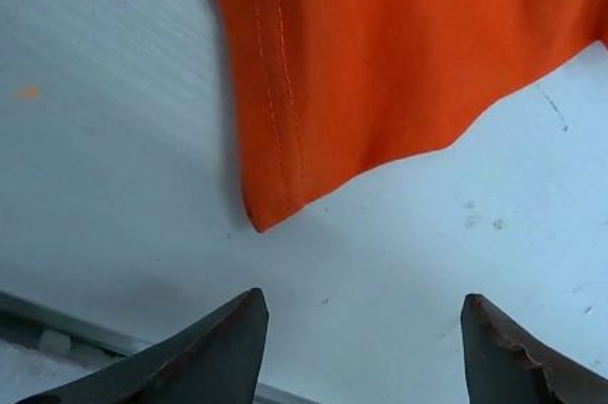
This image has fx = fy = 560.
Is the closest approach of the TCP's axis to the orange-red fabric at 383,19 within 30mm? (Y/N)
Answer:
N
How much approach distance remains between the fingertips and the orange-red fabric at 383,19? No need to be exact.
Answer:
7cm
